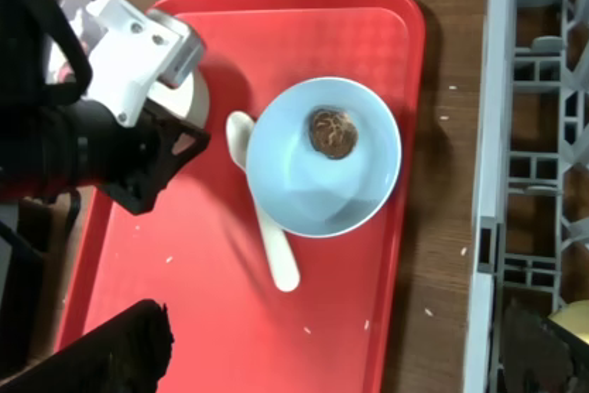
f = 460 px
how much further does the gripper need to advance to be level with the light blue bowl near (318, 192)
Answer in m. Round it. Around 0.26m to go.
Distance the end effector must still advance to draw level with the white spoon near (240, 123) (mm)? 306mm more.
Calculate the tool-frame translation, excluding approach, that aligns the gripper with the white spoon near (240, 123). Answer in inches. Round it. You'd move 3in left and 3in down.
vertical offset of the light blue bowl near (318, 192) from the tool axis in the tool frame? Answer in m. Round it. Shift 0.11m down.
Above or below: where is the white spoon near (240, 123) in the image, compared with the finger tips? In the image, the white spoon near (240, 123) is above the finger tips.
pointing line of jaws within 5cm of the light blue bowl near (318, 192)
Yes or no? No.
